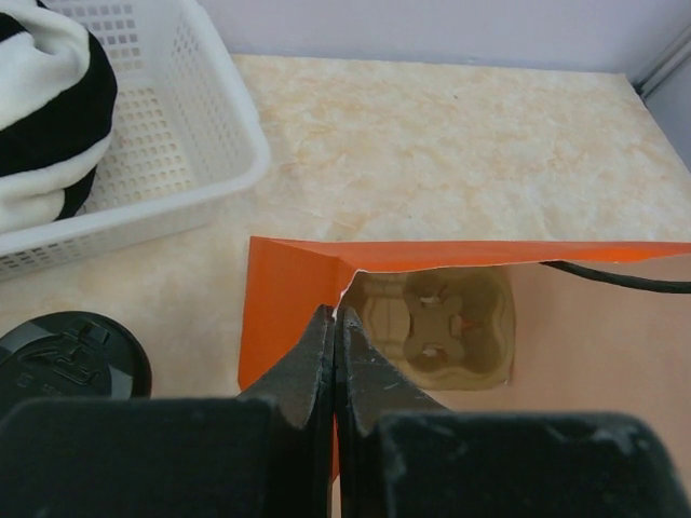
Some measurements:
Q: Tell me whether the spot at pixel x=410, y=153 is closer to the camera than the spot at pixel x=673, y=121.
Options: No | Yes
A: Yes
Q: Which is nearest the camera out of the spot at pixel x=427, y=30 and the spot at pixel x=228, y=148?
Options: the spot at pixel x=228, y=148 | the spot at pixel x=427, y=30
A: the spot at pixel x=228, y=148
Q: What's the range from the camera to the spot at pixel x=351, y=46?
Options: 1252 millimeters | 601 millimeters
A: 601 millimeters
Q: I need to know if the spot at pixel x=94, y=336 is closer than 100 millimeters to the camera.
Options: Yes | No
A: No
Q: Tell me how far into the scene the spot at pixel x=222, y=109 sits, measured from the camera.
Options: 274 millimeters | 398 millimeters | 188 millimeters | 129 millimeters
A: 398 millimeters
